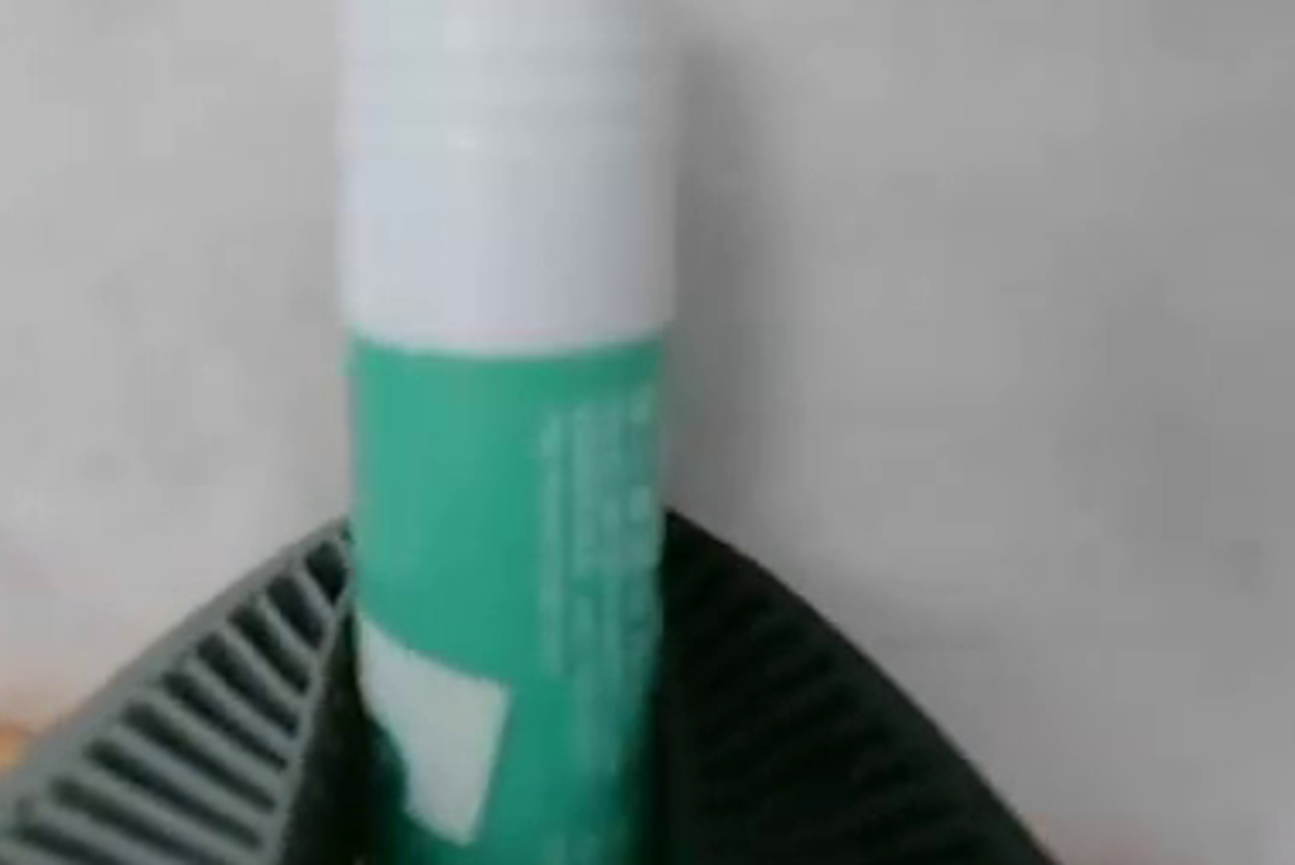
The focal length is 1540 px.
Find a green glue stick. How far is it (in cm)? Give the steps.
Pixel: (503, 87)
Edges: (353, 524), (661, 524)
Apparent size = 661 − 353 = 308 px
Actual size ≈ 2.1 cm
Distance = focal length × actual size ÷ apparent size = 1540 × 2.1 ÷ 308 = 10.5 cm
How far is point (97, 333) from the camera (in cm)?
13.3
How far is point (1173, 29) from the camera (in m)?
0.116
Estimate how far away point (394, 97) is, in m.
0.099
